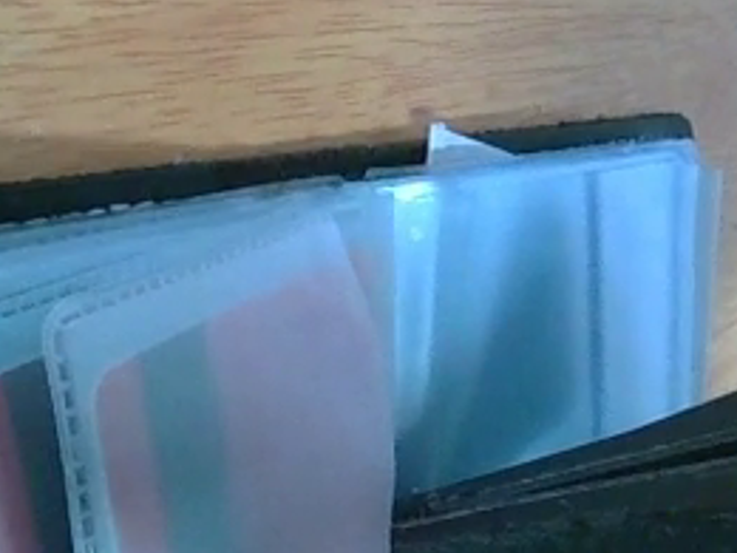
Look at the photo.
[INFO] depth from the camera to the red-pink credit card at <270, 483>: 0.11 m.
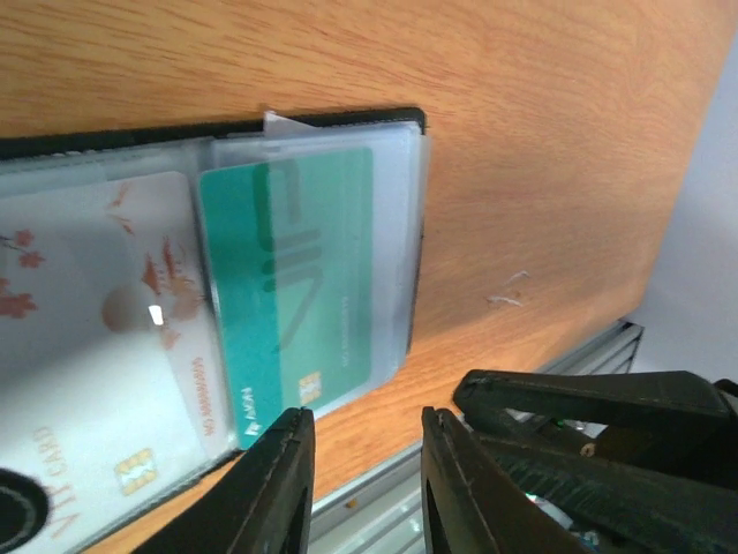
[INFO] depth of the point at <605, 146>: 0.30 m.
